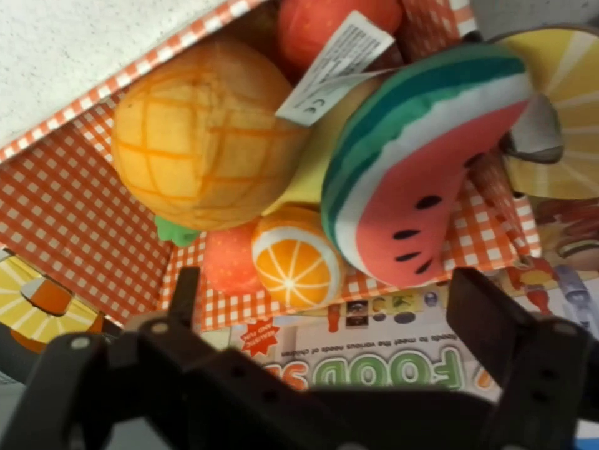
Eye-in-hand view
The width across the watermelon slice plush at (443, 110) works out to 45 millimetres.
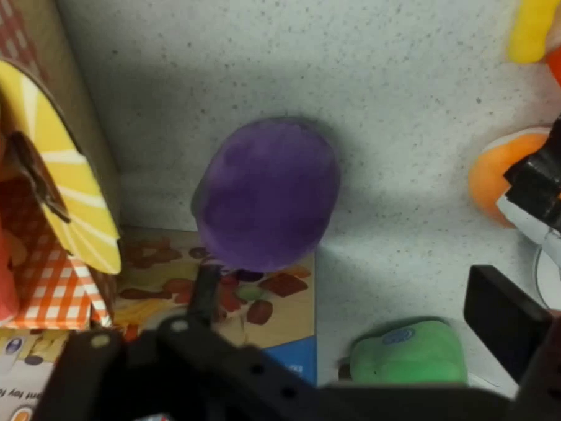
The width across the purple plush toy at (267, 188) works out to 64 millimetres.
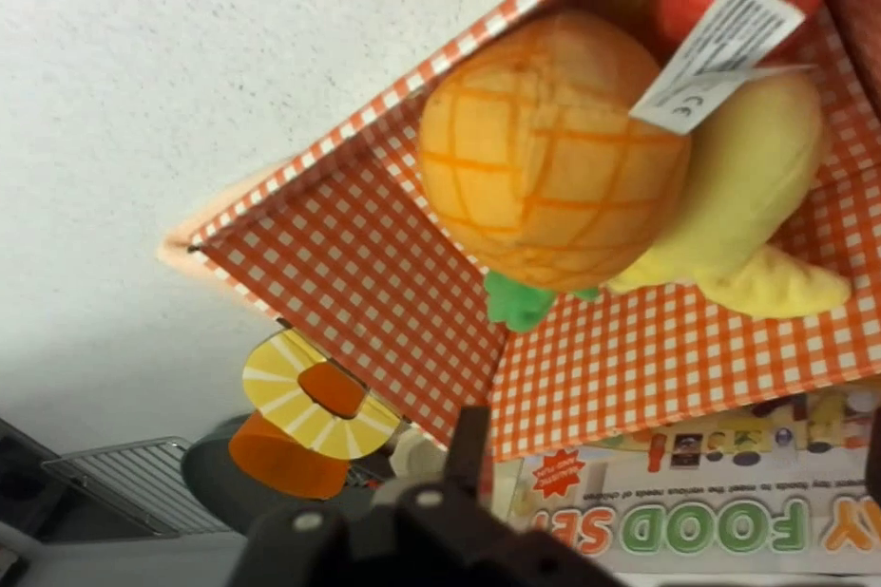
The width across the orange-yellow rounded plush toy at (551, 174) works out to 65 millimetres.
